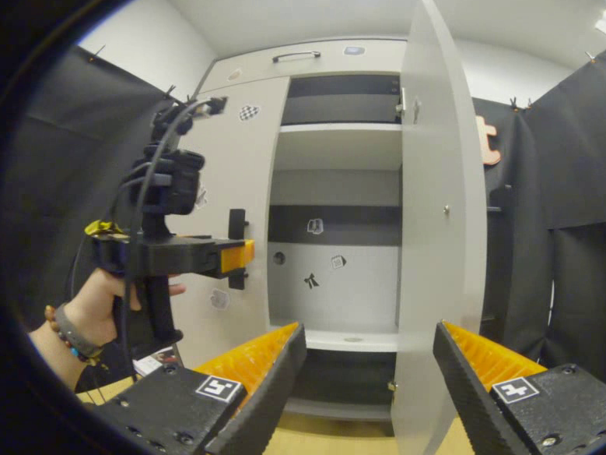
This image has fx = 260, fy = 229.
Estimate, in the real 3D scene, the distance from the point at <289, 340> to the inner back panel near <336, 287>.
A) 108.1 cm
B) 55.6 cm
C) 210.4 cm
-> B) 55.6 cm
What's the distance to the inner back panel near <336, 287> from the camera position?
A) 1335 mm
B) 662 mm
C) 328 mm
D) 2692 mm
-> B) 662 mm
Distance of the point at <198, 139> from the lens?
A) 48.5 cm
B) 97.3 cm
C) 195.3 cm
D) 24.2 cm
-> A) 48.5 cm
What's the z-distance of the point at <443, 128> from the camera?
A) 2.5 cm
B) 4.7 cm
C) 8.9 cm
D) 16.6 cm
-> D) 16.6 cm
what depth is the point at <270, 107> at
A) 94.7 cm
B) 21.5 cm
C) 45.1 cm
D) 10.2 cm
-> C) 45.1 cm
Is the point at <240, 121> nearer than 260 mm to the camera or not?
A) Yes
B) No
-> B) No
